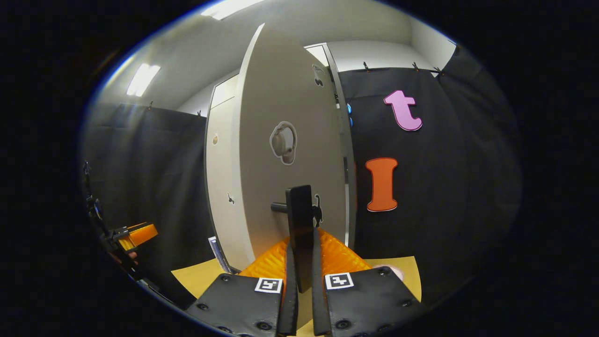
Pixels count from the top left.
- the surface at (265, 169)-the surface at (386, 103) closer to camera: surface at (265, 169)
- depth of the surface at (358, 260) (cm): 8.2
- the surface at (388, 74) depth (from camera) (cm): 56.6
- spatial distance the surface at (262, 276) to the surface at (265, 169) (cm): 11.2
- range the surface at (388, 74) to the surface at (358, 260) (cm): 97.8
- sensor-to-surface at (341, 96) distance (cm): 29.1
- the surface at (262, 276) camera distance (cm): 7.0
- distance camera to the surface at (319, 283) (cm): 6.1
